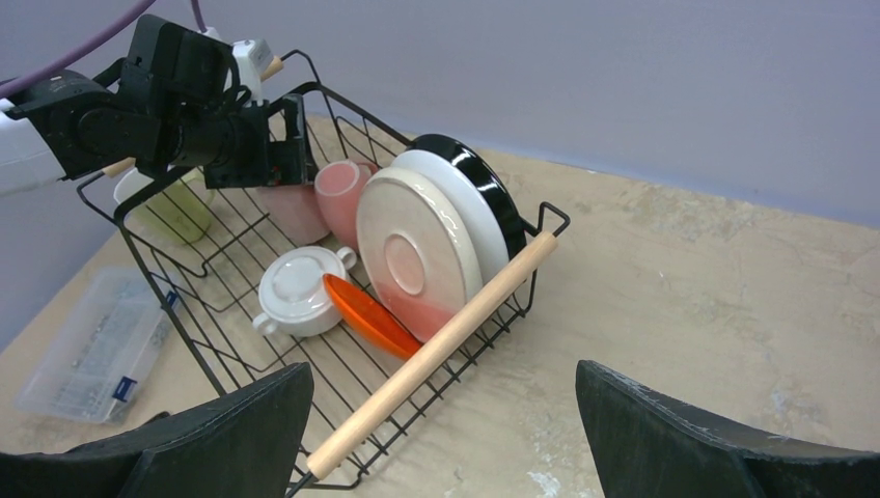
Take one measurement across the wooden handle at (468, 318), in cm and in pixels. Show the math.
Physical span ≈ 24.9 cm
Edge pixels: (311, 472), (554, 236)
Apparent span = √((554 - 311)² + (472 - 236)²) = 339 px
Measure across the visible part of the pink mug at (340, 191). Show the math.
Physical span ≈ 9.2 cm
Edge pixels: (333, 231), (346, 160)
Apparent span = √((346 - 333)² + (231 - 160)²) = 72 px
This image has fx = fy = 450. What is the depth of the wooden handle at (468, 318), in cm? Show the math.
Depth = focal length · physical span / apparent span = 450 · 24.9 / 339 = 33.1 cm
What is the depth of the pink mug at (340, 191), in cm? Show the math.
Depth = focal length · physical span / apparent span = 450 · 9.2 / 72 = 57.5 cm
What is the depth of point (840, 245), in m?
0.53
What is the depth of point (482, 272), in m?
0.43
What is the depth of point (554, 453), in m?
0.46
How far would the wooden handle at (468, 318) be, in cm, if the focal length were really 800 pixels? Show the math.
Depth = focal length · physical span / apparent span = 800 · 24.9 / 339 = 58.8 cm
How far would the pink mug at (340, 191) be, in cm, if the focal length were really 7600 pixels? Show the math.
Depth = focal length · physical span / apparent span = 7600 · 9.2 / 72 = 971.1 cm
